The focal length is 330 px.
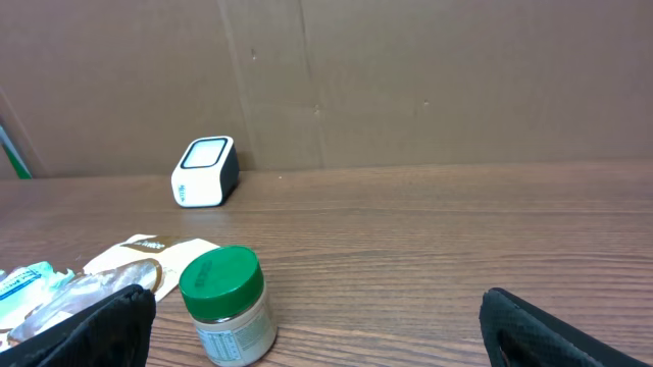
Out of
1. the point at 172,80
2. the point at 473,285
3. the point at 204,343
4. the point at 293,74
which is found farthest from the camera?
the point at 172,80

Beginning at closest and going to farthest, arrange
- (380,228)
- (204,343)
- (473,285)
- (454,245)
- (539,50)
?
(204,343), (473,285), (454,245), (380,228), (539,50)

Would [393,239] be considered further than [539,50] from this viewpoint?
No

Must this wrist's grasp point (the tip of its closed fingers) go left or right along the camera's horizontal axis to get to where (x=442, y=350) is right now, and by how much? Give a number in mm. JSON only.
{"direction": "right", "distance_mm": 100}

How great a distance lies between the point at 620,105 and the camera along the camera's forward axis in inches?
19.70

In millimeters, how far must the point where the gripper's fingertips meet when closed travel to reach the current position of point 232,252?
218

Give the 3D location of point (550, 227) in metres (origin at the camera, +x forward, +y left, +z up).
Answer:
(0.401, -0.277, -0.056)

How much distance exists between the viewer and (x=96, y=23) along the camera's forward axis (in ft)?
2.108

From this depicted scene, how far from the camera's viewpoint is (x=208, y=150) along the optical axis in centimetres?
59.9

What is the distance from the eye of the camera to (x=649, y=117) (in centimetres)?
49.9

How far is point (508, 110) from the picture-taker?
540 mm

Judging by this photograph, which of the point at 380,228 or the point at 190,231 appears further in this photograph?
the point at 190,231

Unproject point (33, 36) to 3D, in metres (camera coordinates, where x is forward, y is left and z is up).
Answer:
(0.693, 0.613, 0.308)

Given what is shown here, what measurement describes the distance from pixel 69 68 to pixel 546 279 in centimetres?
92.6

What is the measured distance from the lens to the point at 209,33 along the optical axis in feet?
1.956

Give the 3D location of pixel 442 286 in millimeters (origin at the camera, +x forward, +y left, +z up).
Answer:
(339, -122, -108)

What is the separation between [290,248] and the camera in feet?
1.427

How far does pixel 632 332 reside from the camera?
0.269m

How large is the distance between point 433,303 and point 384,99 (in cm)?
36.7

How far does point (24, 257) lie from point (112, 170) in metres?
0.353

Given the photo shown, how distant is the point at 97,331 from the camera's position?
73 millimetres

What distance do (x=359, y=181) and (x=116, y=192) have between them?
509 mm

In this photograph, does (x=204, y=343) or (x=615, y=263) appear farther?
(x=615, y=263)

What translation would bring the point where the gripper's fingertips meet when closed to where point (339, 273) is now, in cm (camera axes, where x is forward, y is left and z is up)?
(28.3, -1.8, -7.0)

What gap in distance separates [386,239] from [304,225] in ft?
0.398

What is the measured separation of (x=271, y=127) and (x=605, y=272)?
54.0 centimetres

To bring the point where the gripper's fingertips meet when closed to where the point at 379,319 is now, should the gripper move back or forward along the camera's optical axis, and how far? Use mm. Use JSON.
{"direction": "forward", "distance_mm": 219}
